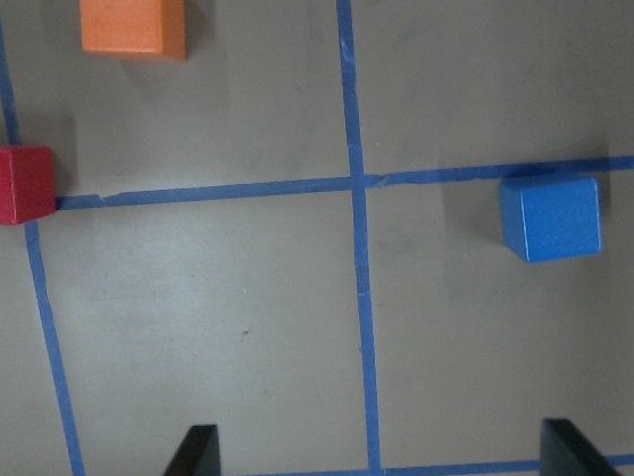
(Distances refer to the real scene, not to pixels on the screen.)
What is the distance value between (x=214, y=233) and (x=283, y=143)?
0.085 m

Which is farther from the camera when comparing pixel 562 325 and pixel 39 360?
pixel 39 360

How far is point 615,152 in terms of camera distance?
0.369 m

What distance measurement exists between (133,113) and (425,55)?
0.209 meters

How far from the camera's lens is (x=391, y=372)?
1.356 ft

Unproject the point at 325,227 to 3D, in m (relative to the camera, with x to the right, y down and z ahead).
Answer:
(0.006, -0.008, 0.392)

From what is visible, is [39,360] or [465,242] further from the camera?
[39,360]

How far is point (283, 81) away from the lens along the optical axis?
14.63 inches

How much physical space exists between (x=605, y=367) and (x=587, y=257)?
0.301 ft

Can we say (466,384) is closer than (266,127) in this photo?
No

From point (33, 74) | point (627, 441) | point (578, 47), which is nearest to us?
point (578, 47)

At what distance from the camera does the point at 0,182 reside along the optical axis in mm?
347

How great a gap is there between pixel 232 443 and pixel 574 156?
0.345 metres

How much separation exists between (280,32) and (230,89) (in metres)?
0.052

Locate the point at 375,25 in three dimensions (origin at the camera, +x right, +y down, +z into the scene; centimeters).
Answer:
(4.0, -14.5, 36.1)

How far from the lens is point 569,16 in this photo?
35.3cm

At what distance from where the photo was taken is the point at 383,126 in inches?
14.75

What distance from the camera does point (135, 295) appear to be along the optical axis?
0.411 m

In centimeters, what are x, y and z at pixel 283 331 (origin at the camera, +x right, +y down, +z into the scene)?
(-2.6, 7.2, 41.1)

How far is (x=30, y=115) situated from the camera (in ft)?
1.269

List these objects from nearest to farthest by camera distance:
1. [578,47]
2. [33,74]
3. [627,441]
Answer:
1. [578,47]
2. [33,74]
3. [627,441]

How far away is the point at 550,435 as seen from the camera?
135 millimetres

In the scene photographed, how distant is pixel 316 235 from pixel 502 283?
0.476 ft
